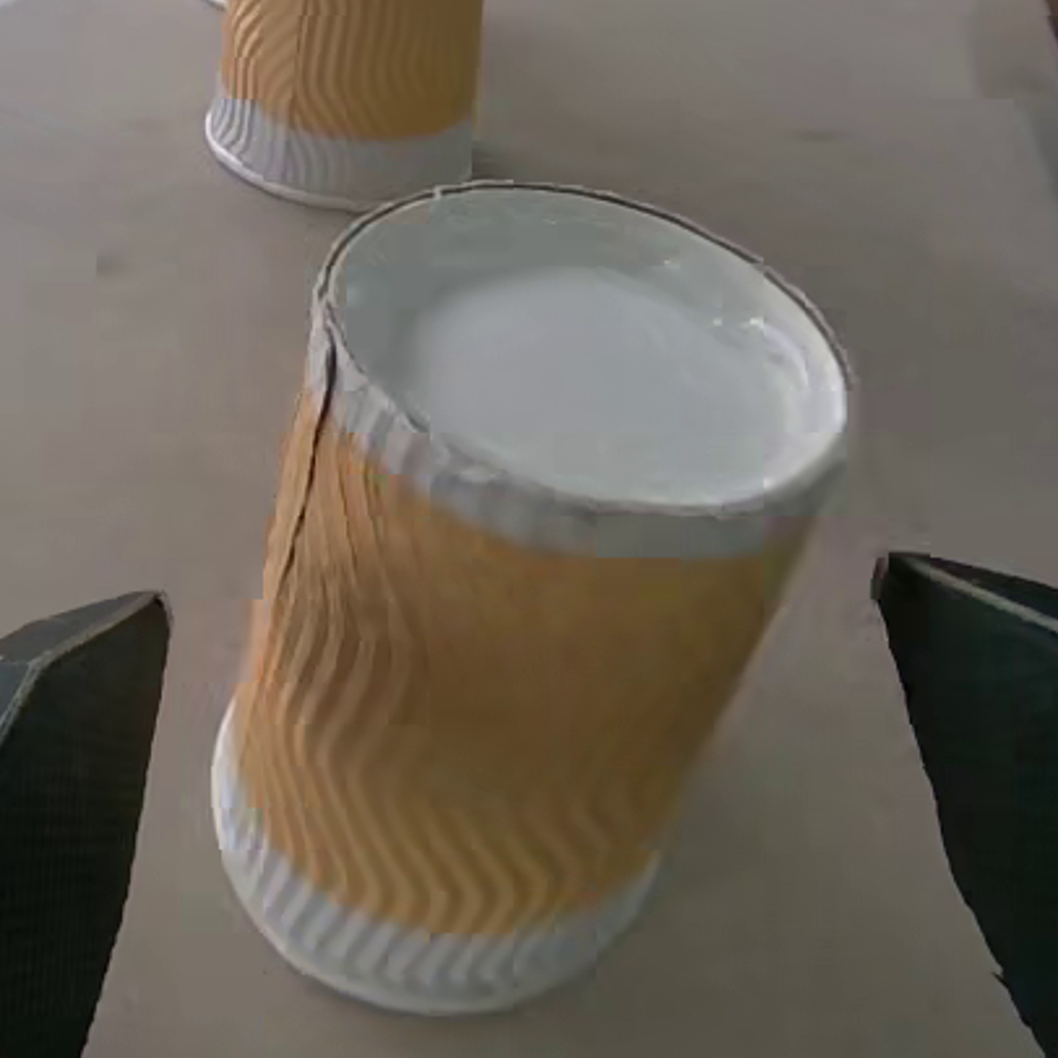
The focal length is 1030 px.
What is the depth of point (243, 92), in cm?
25.5
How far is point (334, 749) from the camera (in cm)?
11.6
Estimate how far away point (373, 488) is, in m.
0.095
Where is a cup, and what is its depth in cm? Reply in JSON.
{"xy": [566, 441], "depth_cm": 9.4}
